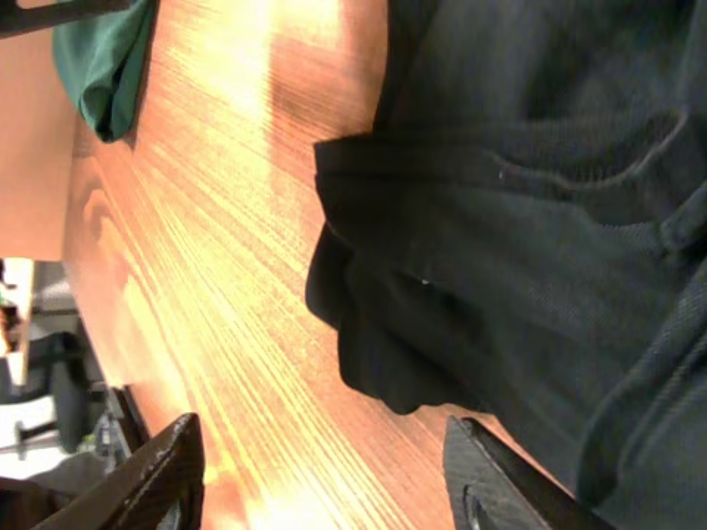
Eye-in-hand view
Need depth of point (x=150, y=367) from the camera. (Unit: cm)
48.6 centimeters

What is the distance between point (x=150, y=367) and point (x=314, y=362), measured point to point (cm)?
27.9 centimeters

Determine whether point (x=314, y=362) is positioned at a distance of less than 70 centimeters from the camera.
yep

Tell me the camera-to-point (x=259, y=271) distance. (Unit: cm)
33.0 centimeters

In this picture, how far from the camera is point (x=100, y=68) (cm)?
48.7 centimeters

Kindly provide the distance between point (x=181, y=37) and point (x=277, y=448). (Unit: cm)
36.9 centimeters

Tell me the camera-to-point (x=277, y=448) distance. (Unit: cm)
31.3 centimeters

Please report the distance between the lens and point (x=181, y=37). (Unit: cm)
43.3 centimeters

